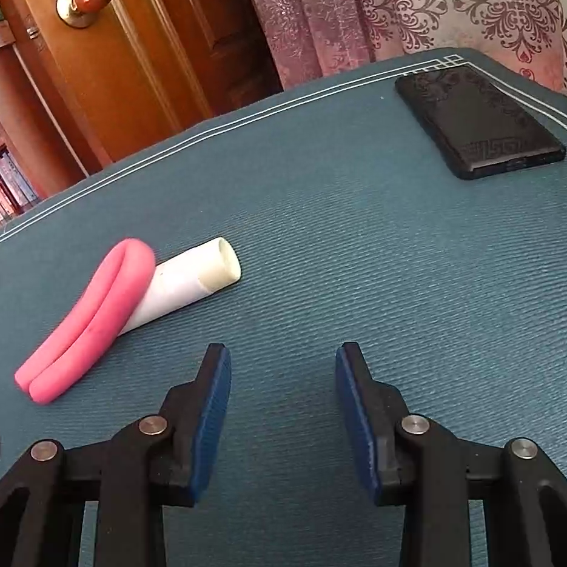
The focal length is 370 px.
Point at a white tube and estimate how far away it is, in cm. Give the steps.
Position in the image: (196, 273)
Edge pixels: (162, 262), (184, 305)
Size in pixels = √((184 − 162)² + (305 − 262)²) = 48 px
Actual size ≈ 2.4 cm
Distance = focal length × actual size / size in pixels = 370 × 2.4 / 48 = 18.5 cm
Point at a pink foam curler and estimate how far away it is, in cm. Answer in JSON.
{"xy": [119, 284], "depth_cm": 17.0}
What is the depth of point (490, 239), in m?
0.155
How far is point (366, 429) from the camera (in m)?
0.077
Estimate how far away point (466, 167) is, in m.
0.185
